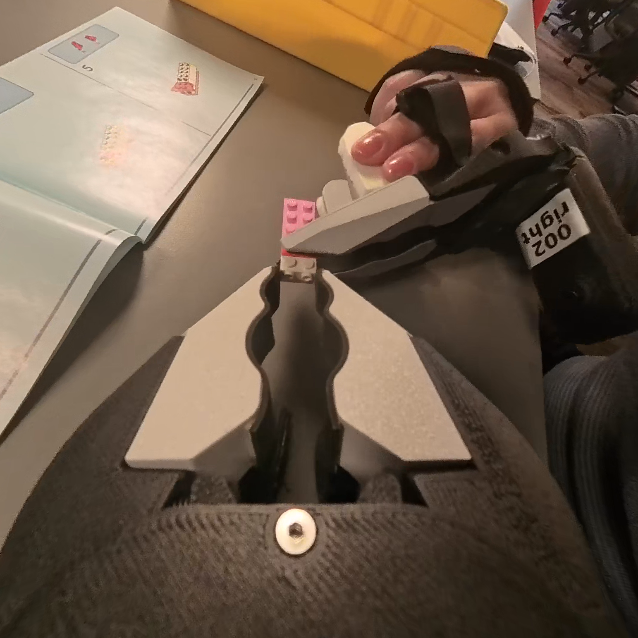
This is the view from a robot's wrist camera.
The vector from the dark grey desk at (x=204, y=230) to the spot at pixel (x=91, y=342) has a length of 8.3 centimeters.
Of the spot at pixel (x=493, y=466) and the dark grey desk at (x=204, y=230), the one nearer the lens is the spot at pixel (x=493, y=466).
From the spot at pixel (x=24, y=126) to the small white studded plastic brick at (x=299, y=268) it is 17.3 centimeters.
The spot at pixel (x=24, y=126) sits 16.7 centimeters from the camera.
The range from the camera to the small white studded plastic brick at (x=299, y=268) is 14.8 centimeters.
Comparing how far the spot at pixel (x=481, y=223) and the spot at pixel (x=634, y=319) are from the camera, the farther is the spot at pixel (x=481, y=223).
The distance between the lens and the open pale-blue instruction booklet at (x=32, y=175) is 15.7 centimeters.
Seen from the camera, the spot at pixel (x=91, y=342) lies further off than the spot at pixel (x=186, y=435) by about 7.0 centimeters.
